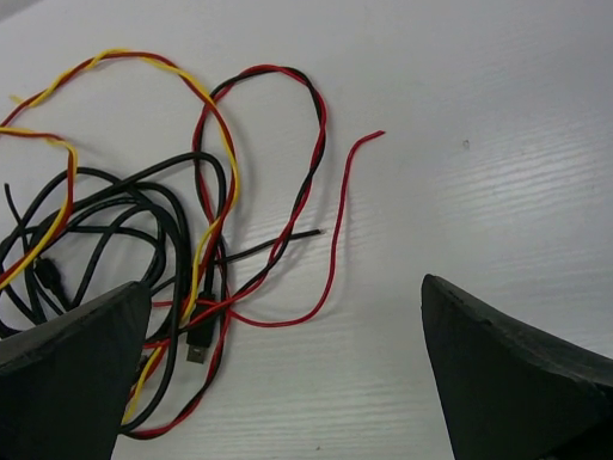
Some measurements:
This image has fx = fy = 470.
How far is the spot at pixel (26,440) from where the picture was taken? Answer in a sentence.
The spot at pixel (26,440) sits about 0.083 meters away.
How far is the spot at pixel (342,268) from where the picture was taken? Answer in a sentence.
The spot at pixel (342,268) sits about 0.288 meters away.
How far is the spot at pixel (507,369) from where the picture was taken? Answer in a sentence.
The spot at pixel (507,369) sits about 0.089 meters away.
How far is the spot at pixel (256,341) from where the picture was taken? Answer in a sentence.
The spot at pixel (256,341) sits about 0.302 meters away.
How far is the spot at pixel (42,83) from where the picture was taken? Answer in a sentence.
The spot at pixel (42,83) sits about 0.364 meters away.
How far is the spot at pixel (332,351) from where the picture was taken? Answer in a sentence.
The spot at pixel (332,351) sits about 0.287 meters away.
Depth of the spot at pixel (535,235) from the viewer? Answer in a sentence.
The camera is 0.258 meters from the spot at pixel (535,235).
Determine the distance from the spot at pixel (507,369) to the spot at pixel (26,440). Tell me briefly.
roughly 0.088 meters
